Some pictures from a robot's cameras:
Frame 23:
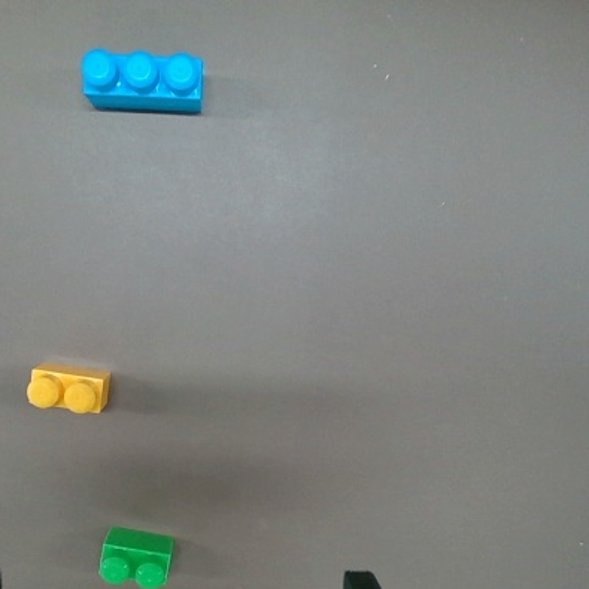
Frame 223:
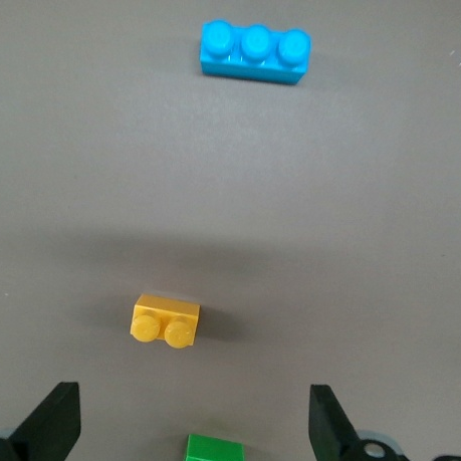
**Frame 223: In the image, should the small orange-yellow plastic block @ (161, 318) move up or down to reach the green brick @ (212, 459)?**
Down

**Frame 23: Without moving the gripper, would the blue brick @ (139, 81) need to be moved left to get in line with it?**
No

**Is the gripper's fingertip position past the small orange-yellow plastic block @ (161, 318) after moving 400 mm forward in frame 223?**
Yes

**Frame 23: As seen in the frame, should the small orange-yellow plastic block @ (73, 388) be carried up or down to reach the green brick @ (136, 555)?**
Down

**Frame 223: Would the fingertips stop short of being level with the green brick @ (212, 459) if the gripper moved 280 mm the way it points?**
No

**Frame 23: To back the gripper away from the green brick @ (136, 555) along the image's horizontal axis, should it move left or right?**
Right

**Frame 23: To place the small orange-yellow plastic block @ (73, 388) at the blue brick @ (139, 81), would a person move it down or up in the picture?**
Up

